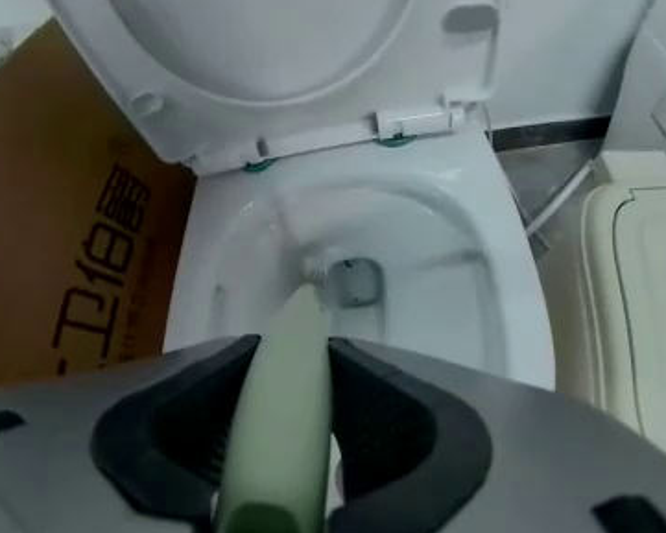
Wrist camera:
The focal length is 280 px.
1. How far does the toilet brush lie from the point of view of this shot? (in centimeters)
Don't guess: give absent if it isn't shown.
around 8.3 centimeters
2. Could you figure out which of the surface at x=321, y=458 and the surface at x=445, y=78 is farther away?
the surface at x=445, y=78
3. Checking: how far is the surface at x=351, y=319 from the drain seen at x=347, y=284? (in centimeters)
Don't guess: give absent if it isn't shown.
around 5.7 centimeters
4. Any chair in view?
no
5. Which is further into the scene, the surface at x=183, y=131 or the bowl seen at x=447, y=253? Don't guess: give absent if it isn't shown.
the bowl seen at x=447, y=253
